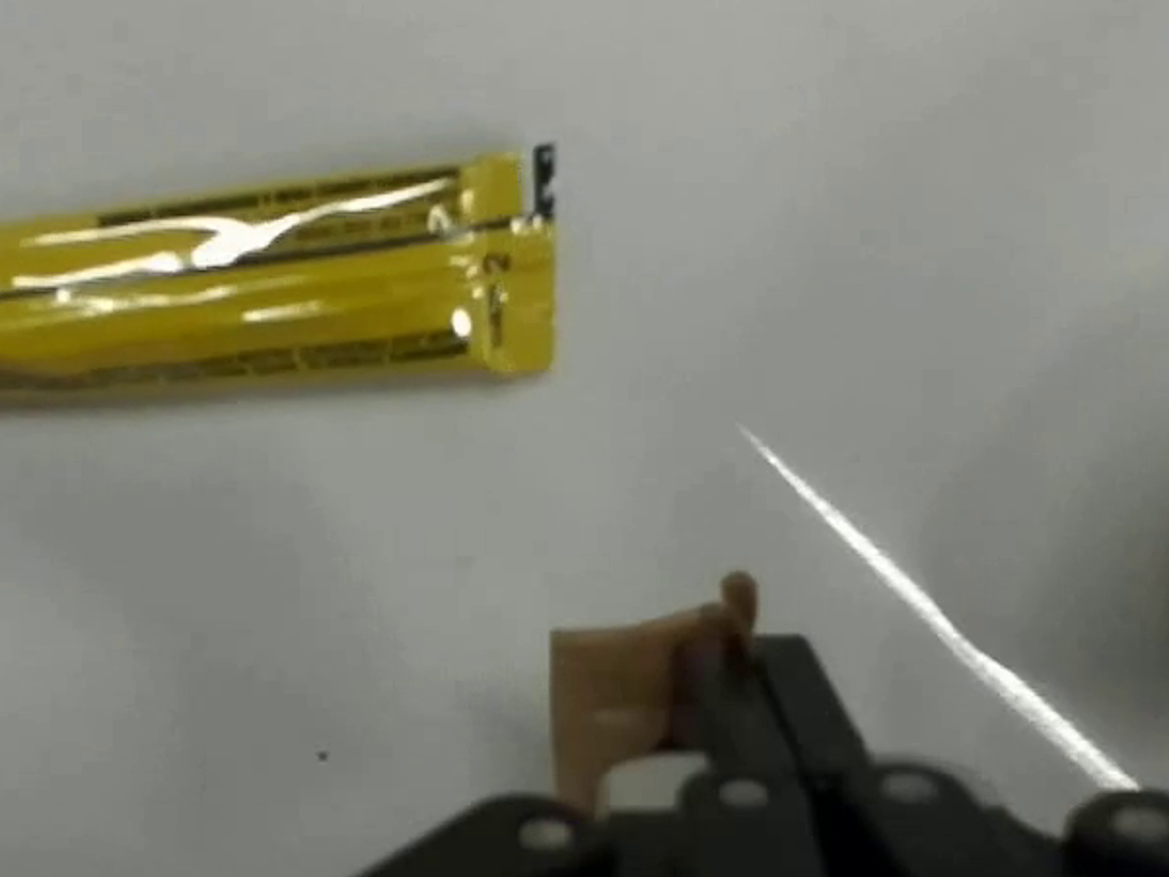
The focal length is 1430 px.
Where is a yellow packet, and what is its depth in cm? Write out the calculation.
Position in the image: (353, 275)
Opposite edges: (82, 214), (96, 392)
Span in the image = √((96 - 82)² + (392 - 214)²) = 179 px
Real span ≈ 2.2 cm
Distance from the camera = focal length × real span / span in the image = 1430 × 2.2 / 179 = 17.6 cm
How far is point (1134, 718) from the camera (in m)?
0.25
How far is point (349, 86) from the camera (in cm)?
17.3
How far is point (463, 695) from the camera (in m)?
0.22
